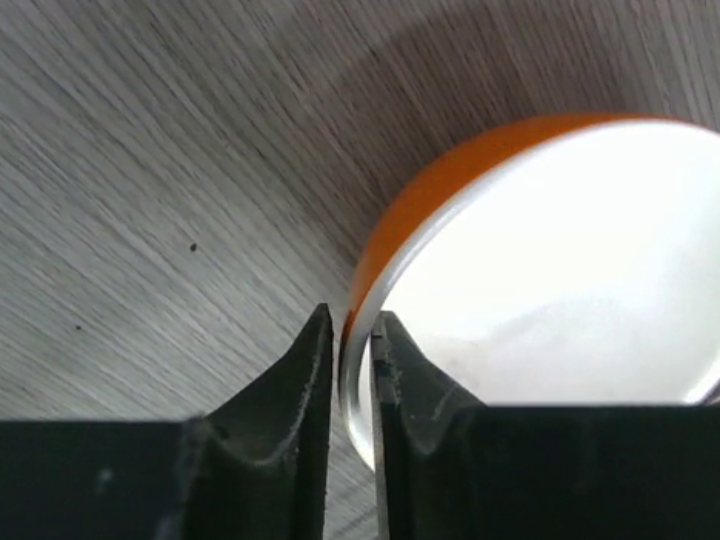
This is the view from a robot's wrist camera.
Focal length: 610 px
Is the gripper's aim off the glossy orange bowl at x=580, y=257 by no more than 3 cm? Answer yes or no.
no

The glossy orange bowl at x=580, y=257 — how far ahead of the fingertips along the approach axis? Reply in plain English.
2.8 cm.

